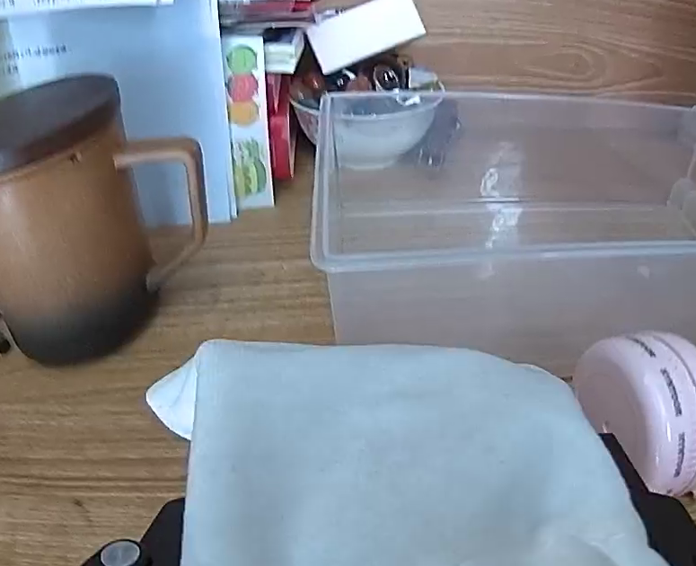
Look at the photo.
point (366, 81) vs point (68, 343) depth delta - 10.6 centimetres
depth at point (151, 11) - 25.9 centimetres
point (36, 511) distance from viewpoint - 18.3 centimetres
point (72, 311) range from camera - 22.4 centimetres
3D distance between point (151, 11) and point (72, 311) - 16.1 centimetres
point (113, 555) z distance from camera - 7.7 centimetres
point (593, 376) camera range - 17.8 centimetres
